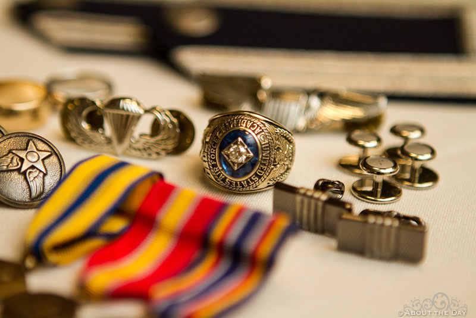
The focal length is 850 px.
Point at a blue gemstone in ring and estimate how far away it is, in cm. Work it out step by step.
Position in the image: (238, 153)
Opposite edges: (236, 178), (240, 130)
Apparent size = sqrt((240 - 236)**2 + (178 - 130)**2) = 48 px
Actual size ~ 1.2 cm
Depth = focal length * actual size / apparent size = 850 * 1.2 / 48 = 21.2 cm
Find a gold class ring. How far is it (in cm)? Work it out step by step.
Position in the image: (246, 151)
Opposite edges: (202, 147), (293, 156)
Apparent size = sqrt((293 - 202)**2 + (156 - 147)**2) = 91 px
Actual size ~ 2.3 cm
Depth = focal length * actual size / apparent size = 850 * 2.3 / 91 = 21.5 cm
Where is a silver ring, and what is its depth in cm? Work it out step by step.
Position in the image: (77, 86)
Opposite edges: (46, 87), (112, 84)
Apparent size = sqrt((112 - 46)**2 + (87 - 84)**2) = 66 px
Actual size ~ 2.1 cm
Depth = focal length * actual size / apparent size = 850 * 2.1 / 66 = 27.0 cm
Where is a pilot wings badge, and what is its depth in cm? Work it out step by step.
Position in the image: (123, 126)
Opposite edges: (61, 118), (192, 137)
Apparent size = sqrt((192 - 61)**2 + (137 - 118)**2) = 132 px
Actual size ~ 3.7 cm
Depth = focal length * actual size / apparent size = 850 * 3.7 / 132 = 23.8 cm
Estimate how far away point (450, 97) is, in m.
0.29
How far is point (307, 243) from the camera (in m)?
0.20
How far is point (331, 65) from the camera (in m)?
0.31
